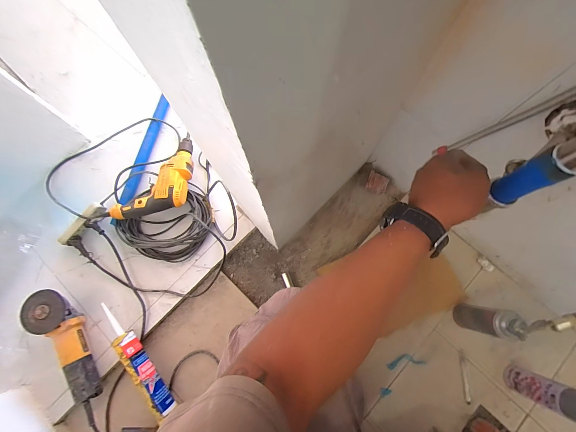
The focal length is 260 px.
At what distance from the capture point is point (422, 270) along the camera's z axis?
763mm

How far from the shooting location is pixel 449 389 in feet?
2.307

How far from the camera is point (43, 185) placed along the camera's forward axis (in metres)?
0.841

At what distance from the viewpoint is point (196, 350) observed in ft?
2.404

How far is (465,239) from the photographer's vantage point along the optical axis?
77.4 cm

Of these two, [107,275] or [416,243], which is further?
[107,275]

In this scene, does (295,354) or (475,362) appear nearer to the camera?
(295,354)

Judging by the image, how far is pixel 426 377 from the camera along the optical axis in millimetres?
715

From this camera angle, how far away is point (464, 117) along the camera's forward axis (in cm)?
54.1

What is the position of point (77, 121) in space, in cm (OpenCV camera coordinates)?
(-69.7, -31.3, 87.6)

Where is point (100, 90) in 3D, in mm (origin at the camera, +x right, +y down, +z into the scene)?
(-751, -503, 1061)

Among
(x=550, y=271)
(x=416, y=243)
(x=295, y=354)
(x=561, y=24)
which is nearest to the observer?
(x=295, y=354)

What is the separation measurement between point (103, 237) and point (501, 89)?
39.09 inches

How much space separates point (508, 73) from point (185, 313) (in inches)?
35.77

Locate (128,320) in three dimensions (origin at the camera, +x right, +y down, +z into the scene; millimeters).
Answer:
(-449, 296, 746)

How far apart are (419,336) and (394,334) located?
6.8 centimetres

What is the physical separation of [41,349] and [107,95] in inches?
36.85

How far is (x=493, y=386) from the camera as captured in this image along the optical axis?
0.717 meters

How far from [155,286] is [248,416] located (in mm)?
652

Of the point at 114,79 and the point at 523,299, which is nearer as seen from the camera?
the point at 523,299

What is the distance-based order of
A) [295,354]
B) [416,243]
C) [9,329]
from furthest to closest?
[9,329], [416,243], [295,354]

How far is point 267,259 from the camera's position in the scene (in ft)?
2.683

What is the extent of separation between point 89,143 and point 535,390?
1427 millimetres
